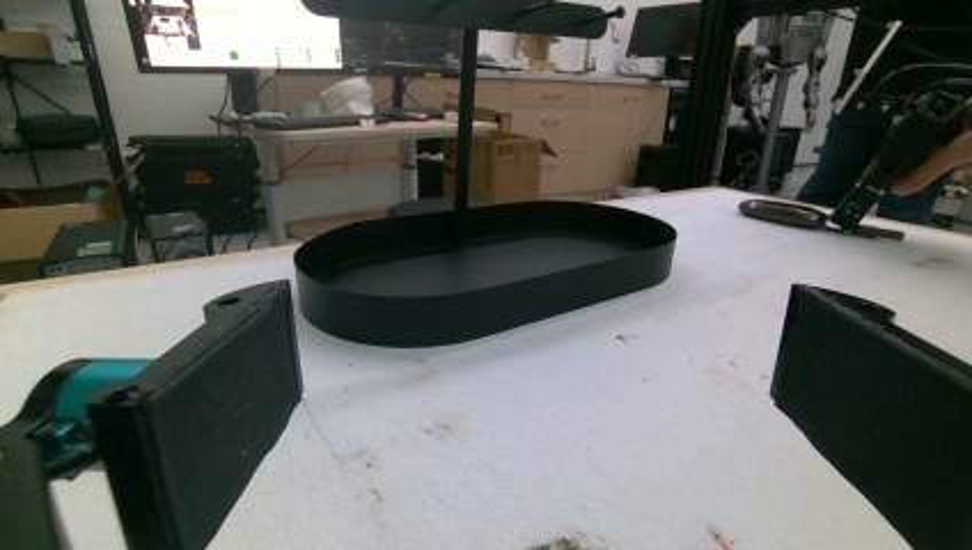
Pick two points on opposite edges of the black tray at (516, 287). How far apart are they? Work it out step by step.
Physical size: about 25.5 cm
Edge pixels: (301, 295), (672, 250)
Size in pixels = sqrt((672 - 301)^2 + (295 - 250)^2) = 374 px
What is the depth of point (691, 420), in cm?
22.1
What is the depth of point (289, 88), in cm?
178.0
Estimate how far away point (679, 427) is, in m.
0.217
